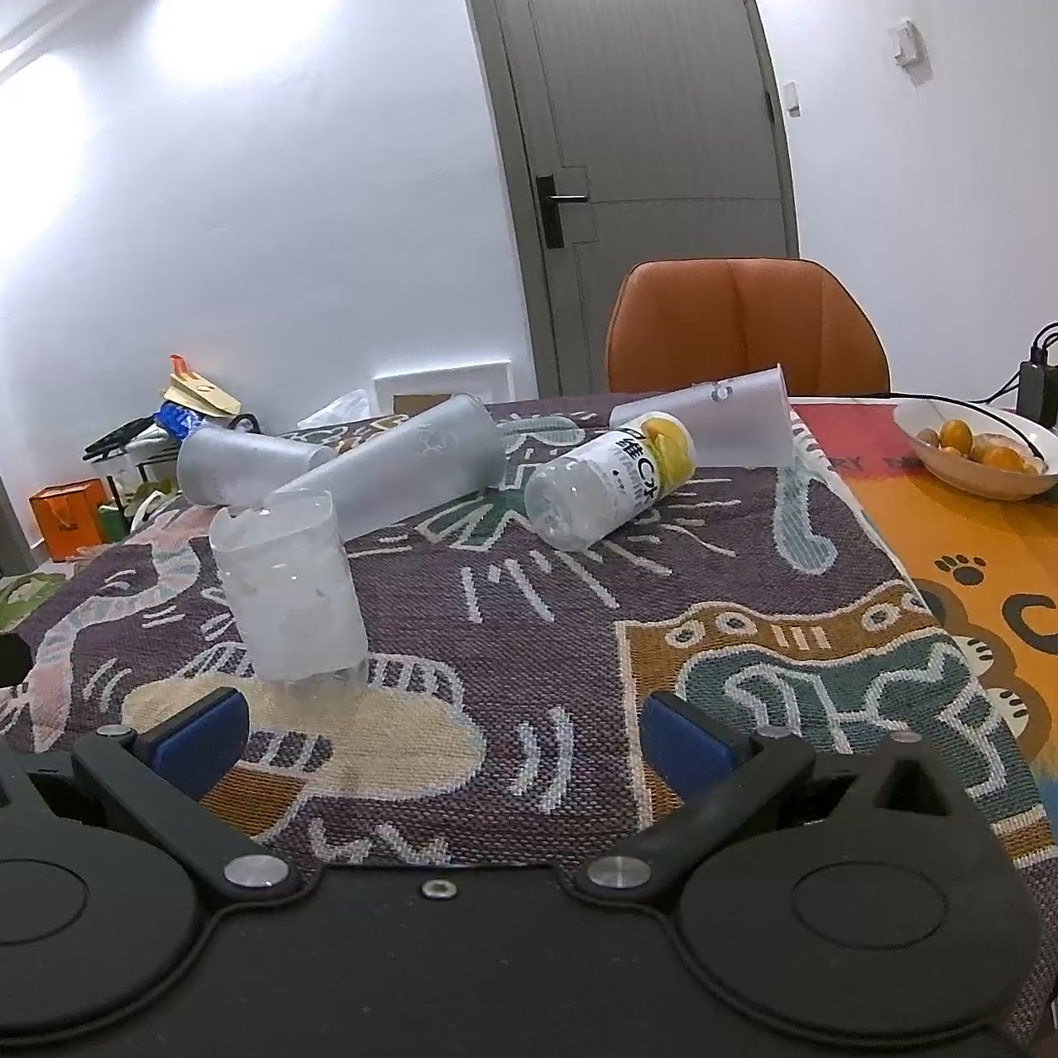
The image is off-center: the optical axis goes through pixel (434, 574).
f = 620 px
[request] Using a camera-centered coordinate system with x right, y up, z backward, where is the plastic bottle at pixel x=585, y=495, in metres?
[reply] (0.093, 0.033, -0.383)
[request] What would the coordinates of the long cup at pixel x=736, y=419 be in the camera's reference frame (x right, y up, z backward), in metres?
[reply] (0.232, 0.099, -0.435)
